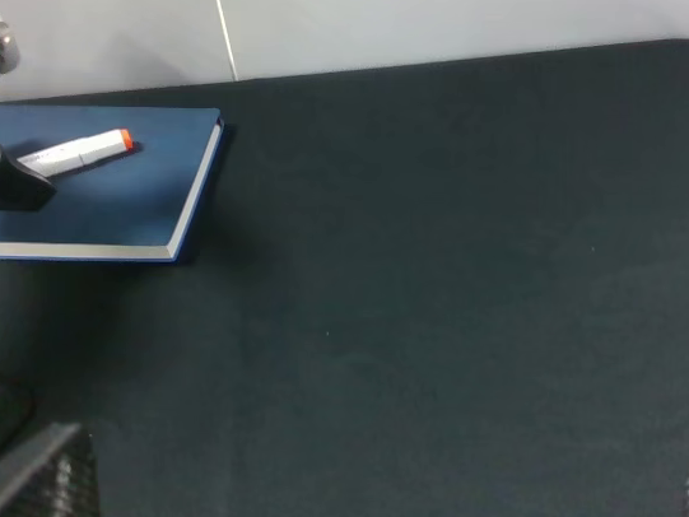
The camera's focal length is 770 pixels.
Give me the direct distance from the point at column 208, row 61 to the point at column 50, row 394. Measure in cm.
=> roughly 31.1 cm
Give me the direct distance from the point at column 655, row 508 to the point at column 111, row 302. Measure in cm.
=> roughly 32.9 cm
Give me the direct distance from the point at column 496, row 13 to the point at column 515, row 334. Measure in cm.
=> roughly 30.0 cm
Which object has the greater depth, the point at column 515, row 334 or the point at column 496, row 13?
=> the point at column 496, row 13
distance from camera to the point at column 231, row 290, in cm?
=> roughly 48.5 cm
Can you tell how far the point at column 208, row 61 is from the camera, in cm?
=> roughly 63.9 cm
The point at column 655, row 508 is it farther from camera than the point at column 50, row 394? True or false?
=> false
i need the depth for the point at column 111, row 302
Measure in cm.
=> roughly 48.7 cm
